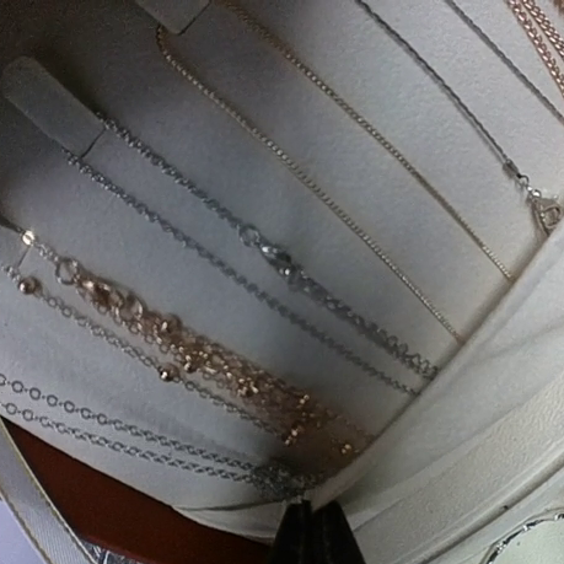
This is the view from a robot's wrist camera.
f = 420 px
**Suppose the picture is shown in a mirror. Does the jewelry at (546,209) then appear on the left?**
yes

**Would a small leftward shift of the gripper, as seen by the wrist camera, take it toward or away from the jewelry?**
away from

